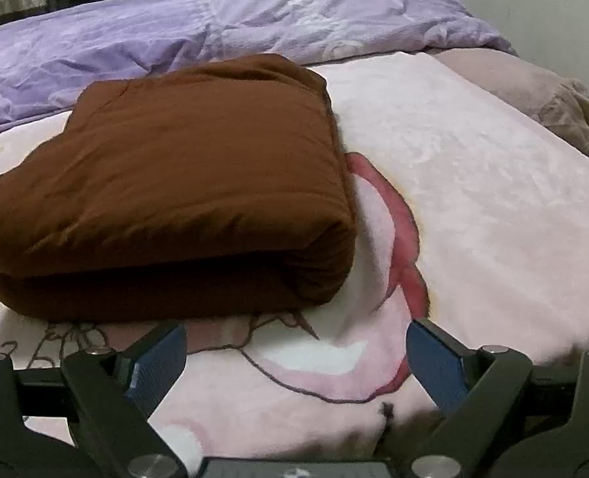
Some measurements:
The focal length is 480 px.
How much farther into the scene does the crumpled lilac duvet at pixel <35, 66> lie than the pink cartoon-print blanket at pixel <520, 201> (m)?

0.327 metres

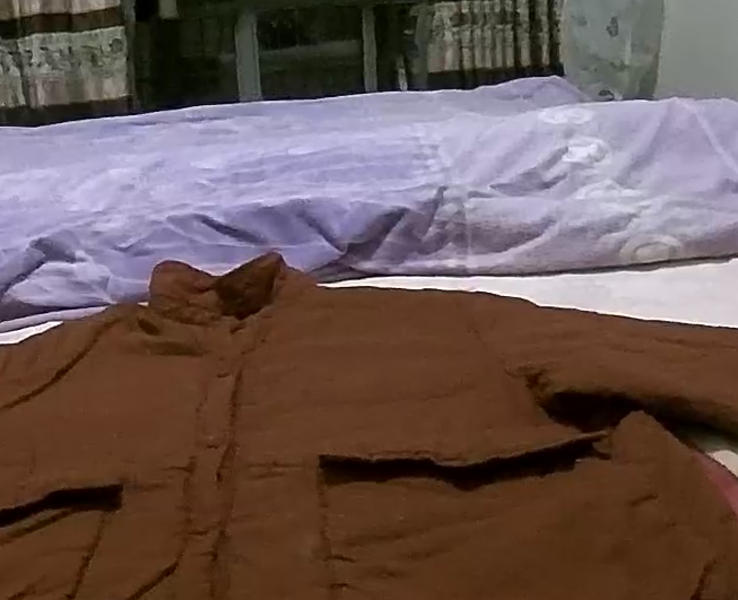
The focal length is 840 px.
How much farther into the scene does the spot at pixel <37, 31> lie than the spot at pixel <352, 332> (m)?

1.817 metres

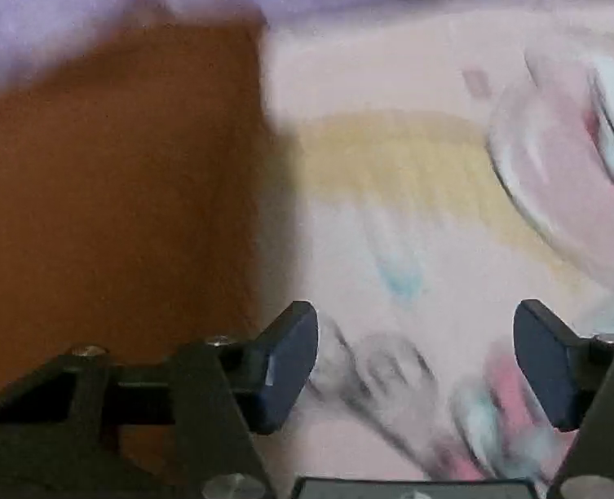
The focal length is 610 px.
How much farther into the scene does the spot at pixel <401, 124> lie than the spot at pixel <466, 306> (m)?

0.143 metres

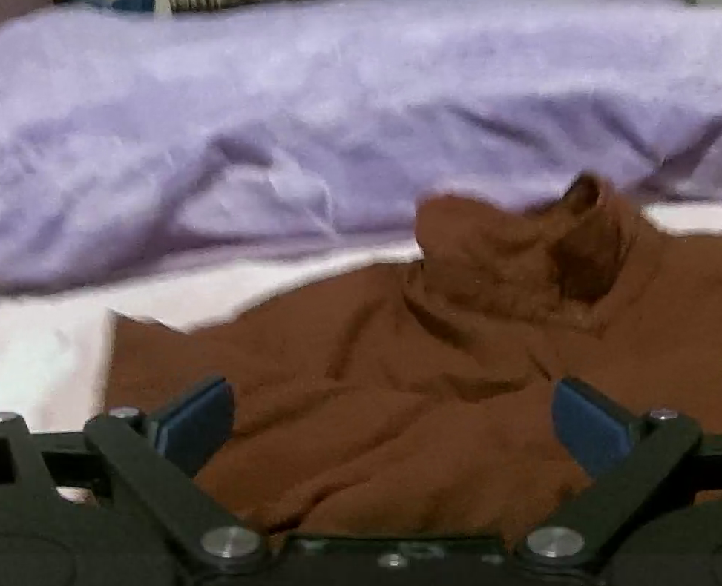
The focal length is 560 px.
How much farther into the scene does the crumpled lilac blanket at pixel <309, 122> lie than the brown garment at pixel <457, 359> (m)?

0.179 metres

